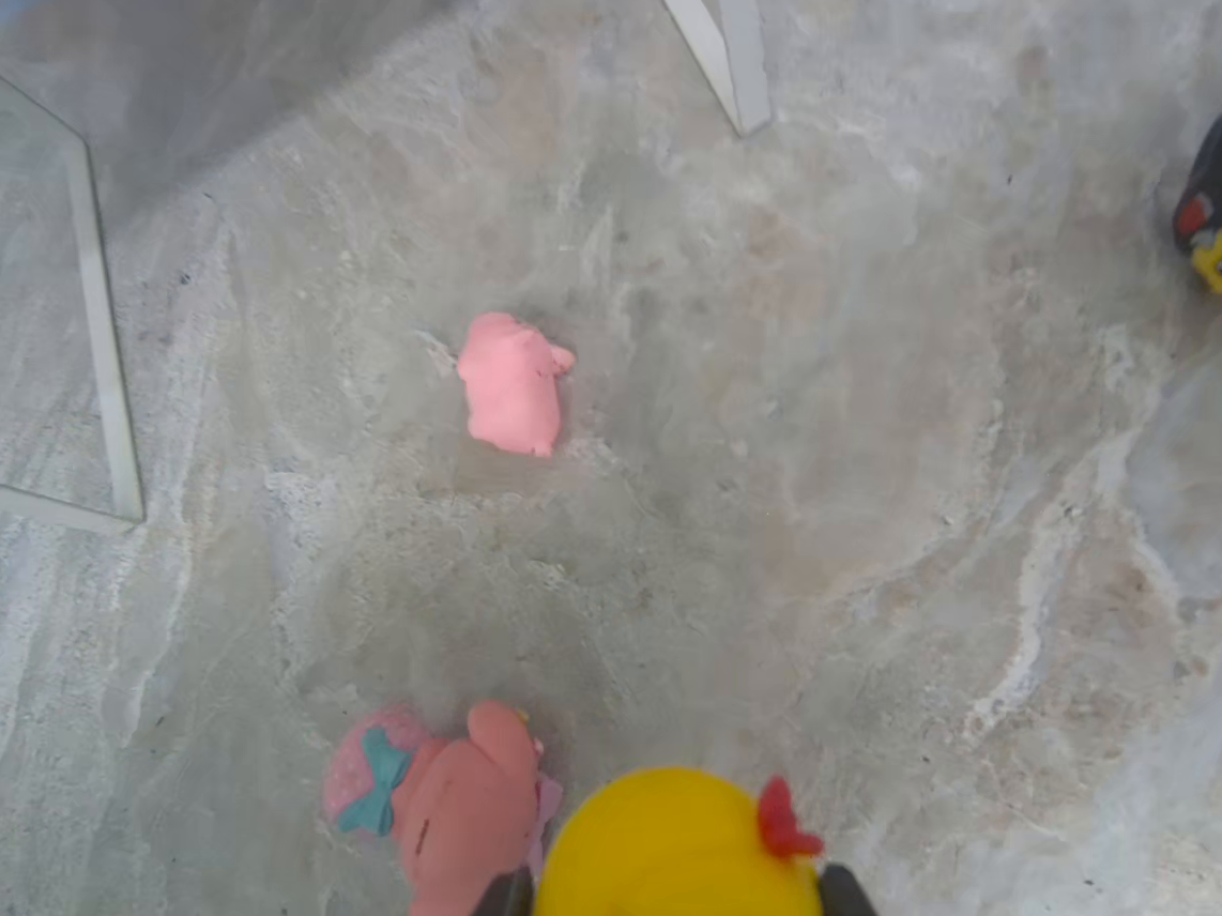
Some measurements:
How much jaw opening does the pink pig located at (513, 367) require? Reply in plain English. It's about 3.2 cm across.
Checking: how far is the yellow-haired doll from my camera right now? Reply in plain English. I'd estimate 7.4 cm.
